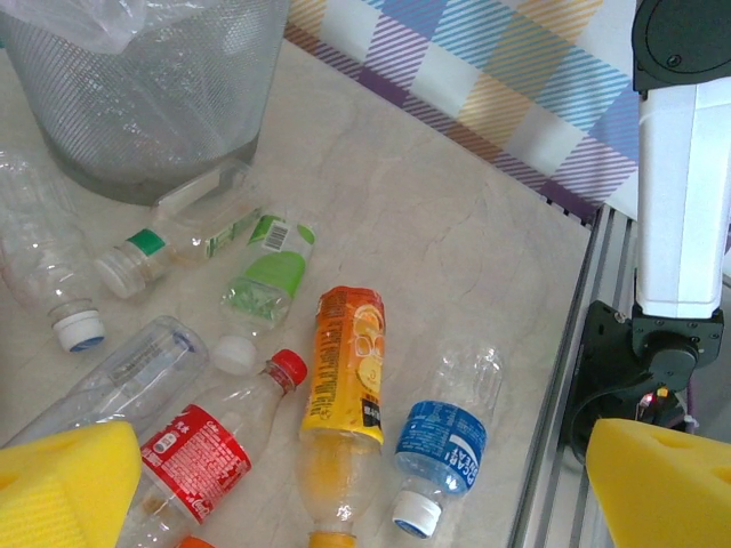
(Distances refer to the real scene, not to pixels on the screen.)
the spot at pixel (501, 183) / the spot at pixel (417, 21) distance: 267 millimeters.
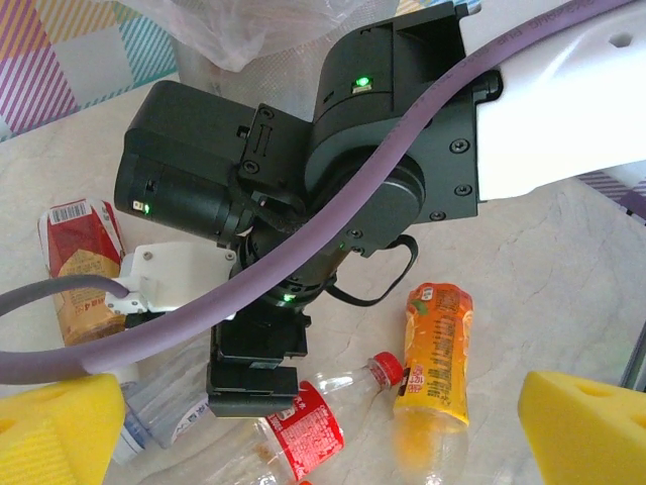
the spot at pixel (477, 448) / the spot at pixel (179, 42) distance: 476 millimeters.
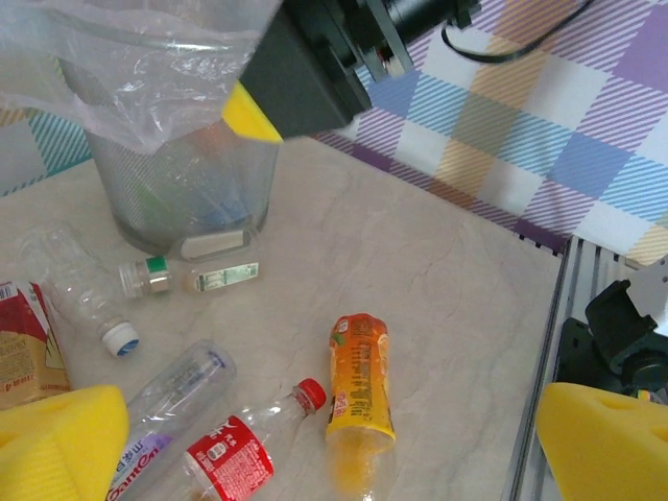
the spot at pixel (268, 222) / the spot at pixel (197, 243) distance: 126 millimeters.
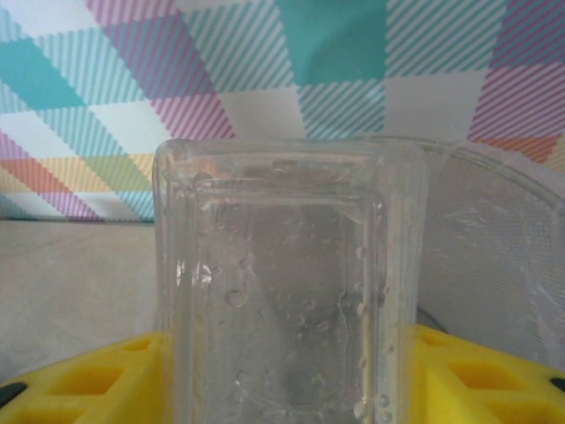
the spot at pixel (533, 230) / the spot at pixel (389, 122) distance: 192 millimeters.
